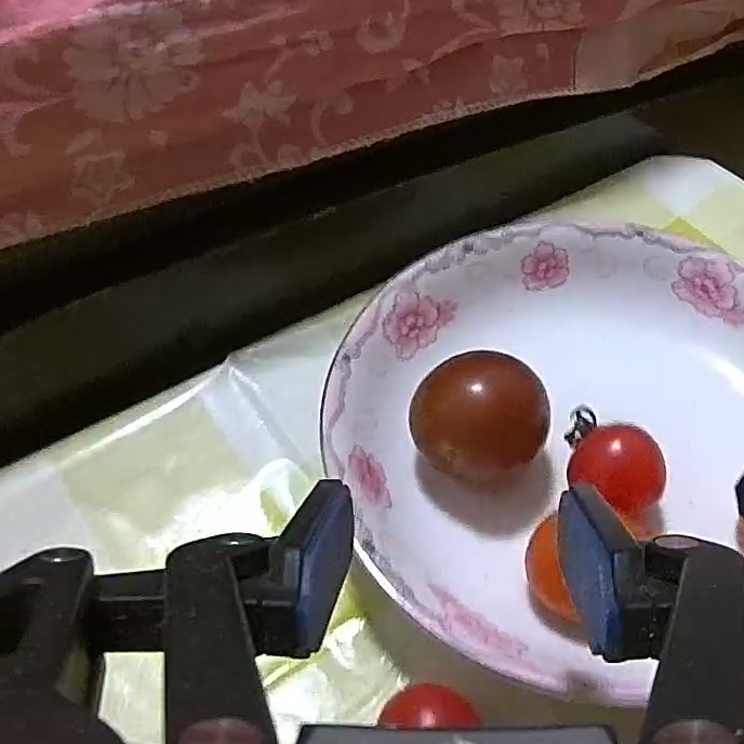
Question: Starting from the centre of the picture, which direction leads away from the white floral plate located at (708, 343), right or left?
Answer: Left.

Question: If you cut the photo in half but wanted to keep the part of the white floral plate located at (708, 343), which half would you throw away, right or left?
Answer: Left.

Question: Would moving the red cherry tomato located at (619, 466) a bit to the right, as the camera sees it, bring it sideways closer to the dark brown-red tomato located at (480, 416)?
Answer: No.

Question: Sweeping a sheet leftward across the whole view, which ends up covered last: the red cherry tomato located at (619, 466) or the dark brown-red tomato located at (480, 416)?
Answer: The dark brown-red tomato.

